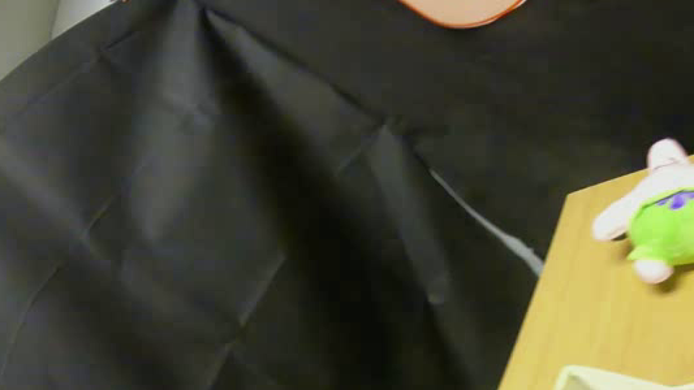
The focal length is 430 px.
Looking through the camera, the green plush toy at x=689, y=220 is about 35.5 centimetres away.
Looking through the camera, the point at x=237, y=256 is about 90.3 centimetres away.
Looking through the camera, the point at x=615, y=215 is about 47.0 centimetres away.
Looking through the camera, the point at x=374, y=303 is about 97.2 centimetres away.
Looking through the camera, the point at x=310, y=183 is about 106.9 centimetres away.
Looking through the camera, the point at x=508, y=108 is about 89.3 centimetres away.
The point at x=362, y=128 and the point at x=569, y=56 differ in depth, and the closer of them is the point at x=569, y=56.
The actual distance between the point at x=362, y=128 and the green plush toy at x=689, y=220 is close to 86.2 centimetres.
